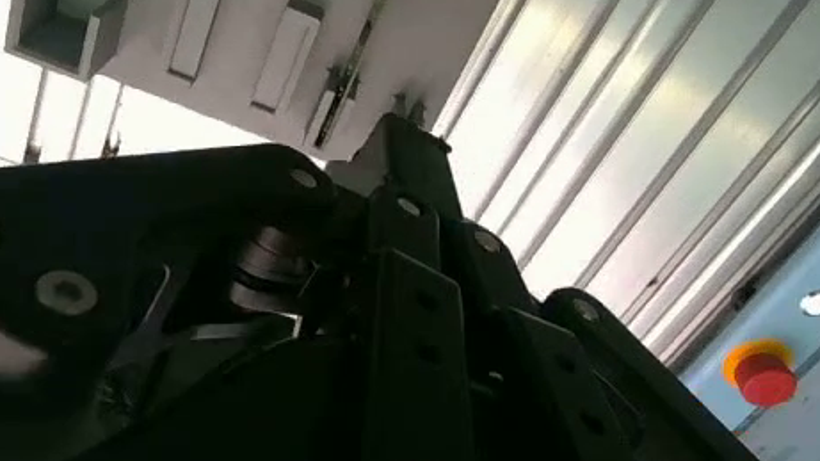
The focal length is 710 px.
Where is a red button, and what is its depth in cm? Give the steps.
Position in the image: (765, 381)
Edges: (752, 354), (778, 405)
Span in pixels = √((778 - 752)² + (405 - 354)²) = 57 px
Real span ≈ 3.1 cm
Depth = focal length × real span / span in pixels = 710 × 3.1 / 57 = 38.6 cm
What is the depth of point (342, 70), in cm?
34.5
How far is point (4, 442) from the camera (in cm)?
6.9
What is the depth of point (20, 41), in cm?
31.0
